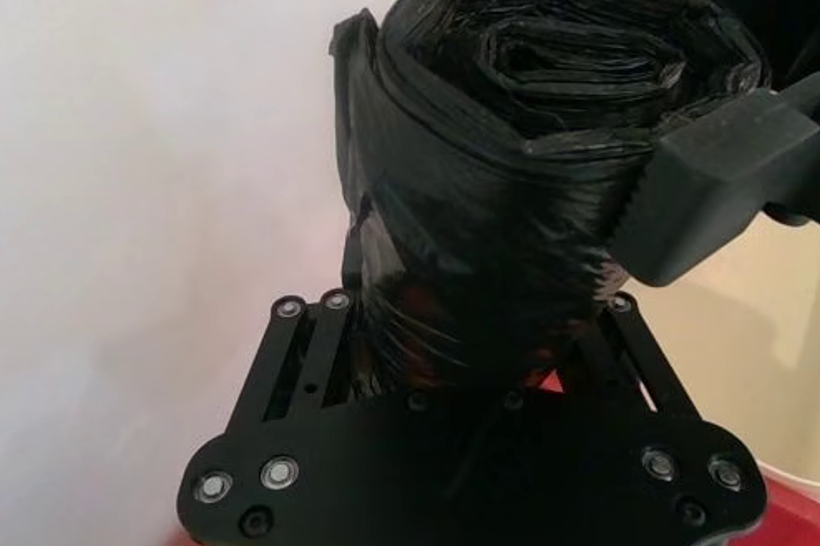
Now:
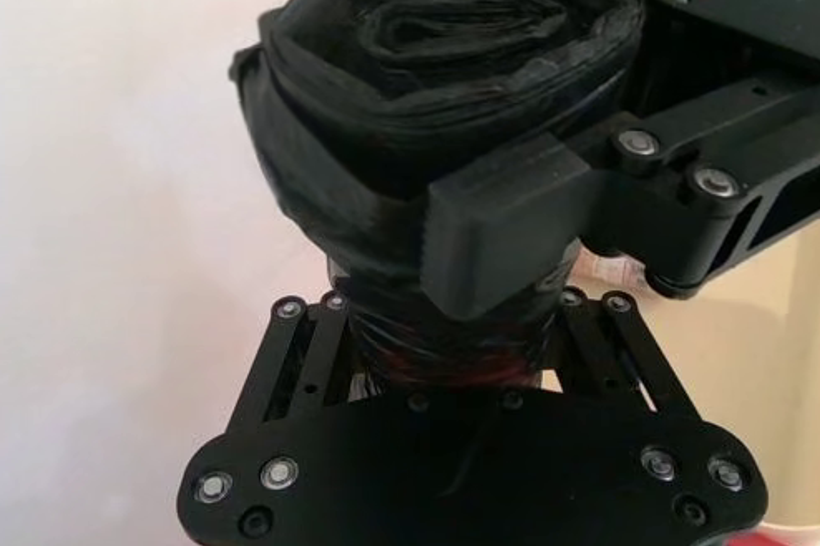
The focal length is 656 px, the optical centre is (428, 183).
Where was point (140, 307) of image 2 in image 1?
[218, 202]
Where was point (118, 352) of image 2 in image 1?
[195, 243]
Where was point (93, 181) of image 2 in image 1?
[193, 67]
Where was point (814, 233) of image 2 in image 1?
out of view
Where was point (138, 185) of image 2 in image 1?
[232, 77]
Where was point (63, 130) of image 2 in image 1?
[172, 9]
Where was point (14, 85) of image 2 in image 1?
out of view
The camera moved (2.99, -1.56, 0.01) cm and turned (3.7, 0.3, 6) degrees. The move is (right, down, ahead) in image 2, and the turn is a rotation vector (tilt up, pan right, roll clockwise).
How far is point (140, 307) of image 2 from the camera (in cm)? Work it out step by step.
Same point in image 1: (218, 202)
Lens distortion: small
With the camera's turn undone = (218, 202) rotated by (-3.7, -0.3, -6) degrees = (219, 267)
Shift in x = 219 - 140 = 79 px
Pixels from centre = 219 - 428 = -209 px
Depth = (focal length * move right - pixels from centre * move ahead) / shift = (656 * 2.99 - (-209) * 0.01) / 79 = (1961.44 - (-2.09)) / 79 = 1963.53 / 79 = 24.9 cm
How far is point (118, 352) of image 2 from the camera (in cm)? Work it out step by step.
Same point in image 1: (195, 243)
Lens distortion: small
With the camera's turn undone = (195, 243) rotated by (-3.7, -0.3, -6) degrees = (199, 311)
Shift in x = 199 - 118 = 81 px
Pixels from centre = 199 - 428 = -229 px
Depth = (focal length * move right - pixels from centre * move ahead) / shift = (656 * 2.99 - (-229) * 0.01) / 81 = (1961.44 - (-2.29)) / 81 = 1963.73 / 81 = 24.2 cm
